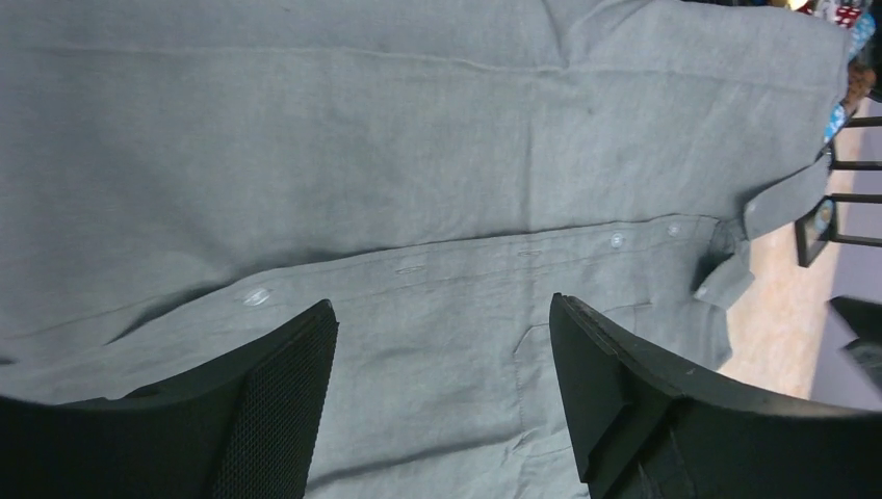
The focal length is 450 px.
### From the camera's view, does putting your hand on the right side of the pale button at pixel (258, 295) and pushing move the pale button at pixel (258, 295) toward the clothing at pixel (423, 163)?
No

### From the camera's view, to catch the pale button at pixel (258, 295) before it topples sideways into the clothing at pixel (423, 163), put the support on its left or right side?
Right

